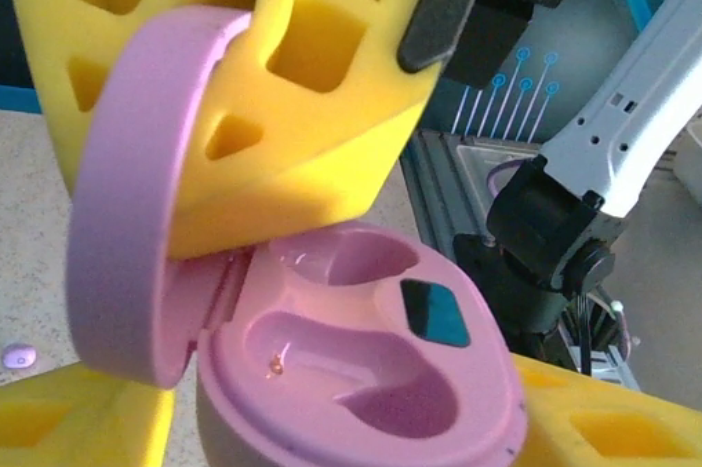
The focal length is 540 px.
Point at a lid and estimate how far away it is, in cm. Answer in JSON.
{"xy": [120, 272], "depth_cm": 4.4}
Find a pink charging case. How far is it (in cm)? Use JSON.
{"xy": [334, 436], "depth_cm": 5.2}
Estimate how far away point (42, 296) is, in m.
0.420
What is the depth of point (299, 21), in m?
0.065
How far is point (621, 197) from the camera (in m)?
0.359
